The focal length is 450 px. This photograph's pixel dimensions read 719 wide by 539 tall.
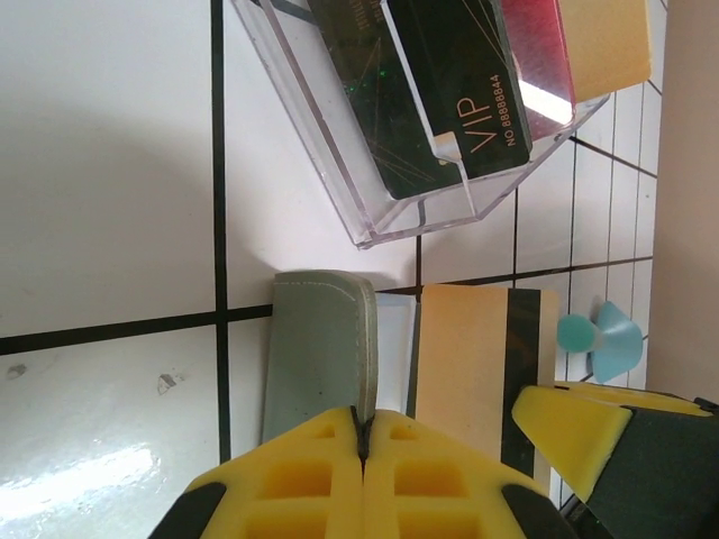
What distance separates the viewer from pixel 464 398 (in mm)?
179

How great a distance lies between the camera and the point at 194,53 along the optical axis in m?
0.125

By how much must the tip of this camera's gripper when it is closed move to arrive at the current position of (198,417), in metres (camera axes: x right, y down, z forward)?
(-0.049, 0.009, 0.039)

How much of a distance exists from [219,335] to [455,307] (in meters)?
0.096

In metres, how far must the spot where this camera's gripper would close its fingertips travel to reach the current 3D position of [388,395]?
0.090

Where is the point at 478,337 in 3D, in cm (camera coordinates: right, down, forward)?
(4.9, 2.6, 18.0)

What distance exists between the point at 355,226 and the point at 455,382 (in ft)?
0.247

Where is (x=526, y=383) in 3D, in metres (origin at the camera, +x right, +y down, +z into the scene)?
(0.067, 0.044, 0.175)

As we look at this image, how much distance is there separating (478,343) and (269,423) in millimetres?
88

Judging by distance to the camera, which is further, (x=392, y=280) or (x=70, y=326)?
(x=392, y=280)

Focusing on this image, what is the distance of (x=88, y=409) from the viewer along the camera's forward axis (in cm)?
11.1

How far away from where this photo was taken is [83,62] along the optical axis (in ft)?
0.347

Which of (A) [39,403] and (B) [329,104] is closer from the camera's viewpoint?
(A) [39,403]

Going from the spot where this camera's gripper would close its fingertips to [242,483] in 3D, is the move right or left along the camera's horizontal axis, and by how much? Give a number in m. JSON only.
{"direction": "left", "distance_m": 0.018}

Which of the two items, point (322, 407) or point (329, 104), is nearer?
point (322, 407)

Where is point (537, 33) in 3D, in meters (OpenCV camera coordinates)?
(0.062, -0.083, 0.153)

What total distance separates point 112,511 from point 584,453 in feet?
0.481

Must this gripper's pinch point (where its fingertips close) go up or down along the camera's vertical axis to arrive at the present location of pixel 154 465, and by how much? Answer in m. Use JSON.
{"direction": "down", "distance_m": 0.020}

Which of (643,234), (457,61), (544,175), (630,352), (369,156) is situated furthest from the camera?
(643,234)

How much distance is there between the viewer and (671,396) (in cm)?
18.3

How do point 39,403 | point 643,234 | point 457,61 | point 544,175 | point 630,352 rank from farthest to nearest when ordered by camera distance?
point 643,234, point 630,352, point 544,175, point 457,61, point 39,403

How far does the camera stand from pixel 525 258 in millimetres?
289

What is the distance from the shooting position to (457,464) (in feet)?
0.225

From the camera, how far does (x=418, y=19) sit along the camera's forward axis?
0.451 feet

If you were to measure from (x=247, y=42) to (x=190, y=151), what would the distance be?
4.1 centimetres

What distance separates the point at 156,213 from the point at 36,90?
3.7cm

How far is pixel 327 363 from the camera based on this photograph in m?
0.117
